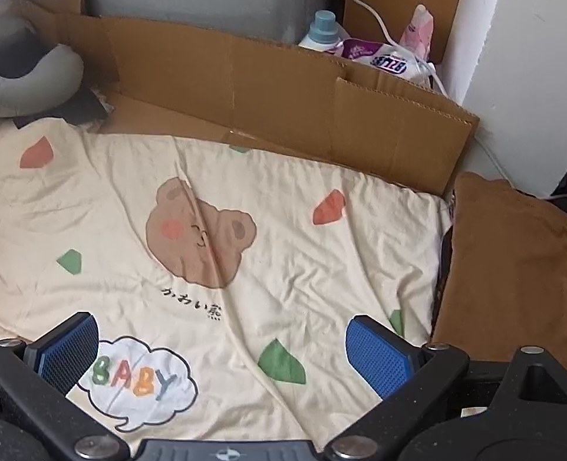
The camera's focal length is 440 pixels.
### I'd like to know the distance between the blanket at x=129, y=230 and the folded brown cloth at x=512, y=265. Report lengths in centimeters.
63 centimeters.

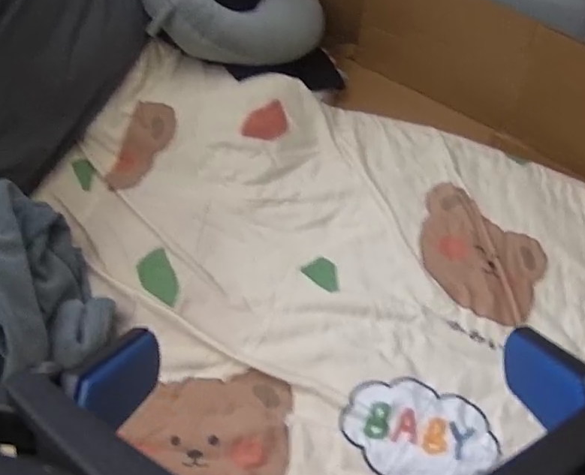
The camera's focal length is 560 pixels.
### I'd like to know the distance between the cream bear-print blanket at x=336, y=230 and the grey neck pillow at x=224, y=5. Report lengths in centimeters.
34 centimeters.

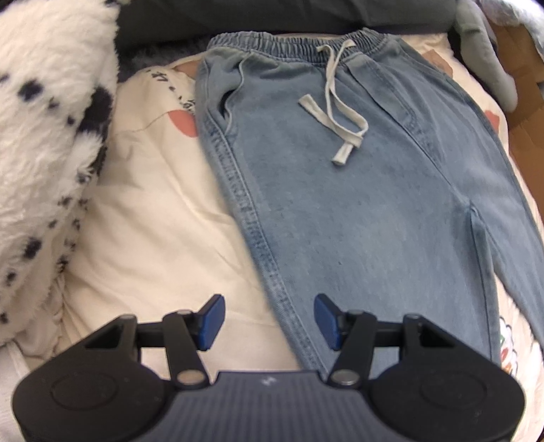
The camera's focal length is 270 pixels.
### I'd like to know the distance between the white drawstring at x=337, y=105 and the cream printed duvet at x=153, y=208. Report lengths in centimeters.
24 centimeters.

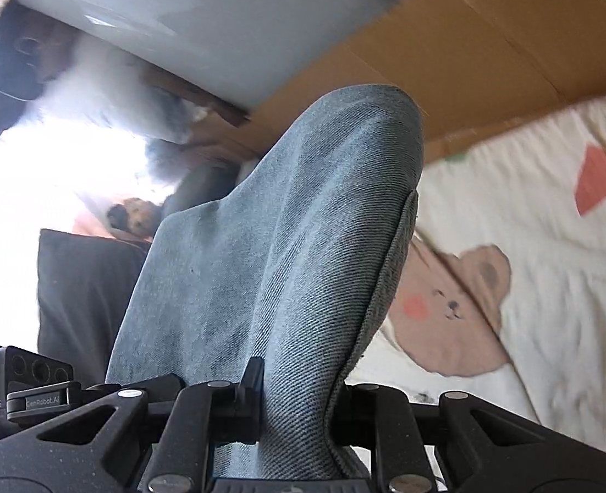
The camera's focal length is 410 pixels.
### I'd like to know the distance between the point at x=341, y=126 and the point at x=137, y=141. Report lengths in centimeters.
85 centimeters.

